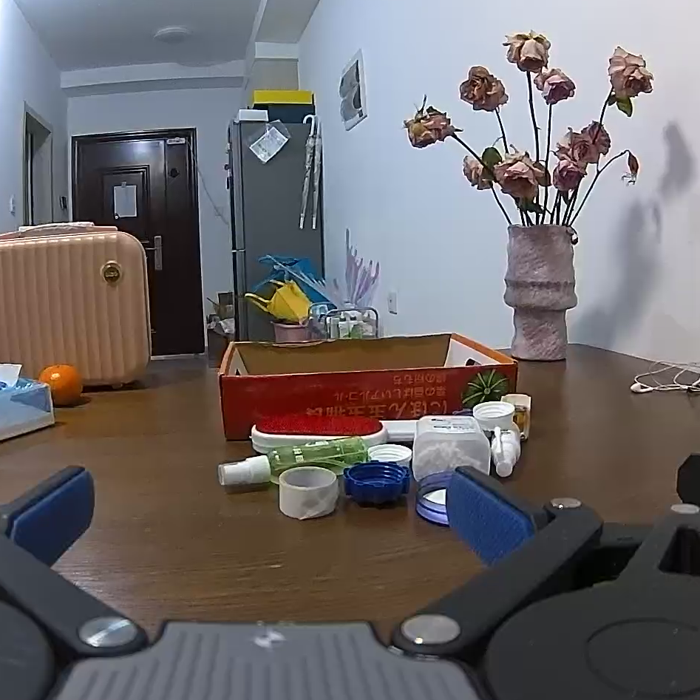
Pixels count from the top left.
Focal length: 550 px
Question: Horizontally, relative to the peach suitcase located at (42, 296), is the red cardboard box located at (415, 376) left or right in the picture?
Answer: right

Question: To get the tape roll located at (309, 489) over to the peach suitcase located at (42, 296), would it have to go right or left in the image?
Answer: left

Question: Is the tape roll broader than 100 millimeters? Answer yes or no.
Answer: no

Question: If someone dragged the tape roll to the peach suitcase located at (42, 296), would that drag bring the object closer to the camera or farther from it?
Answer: farther

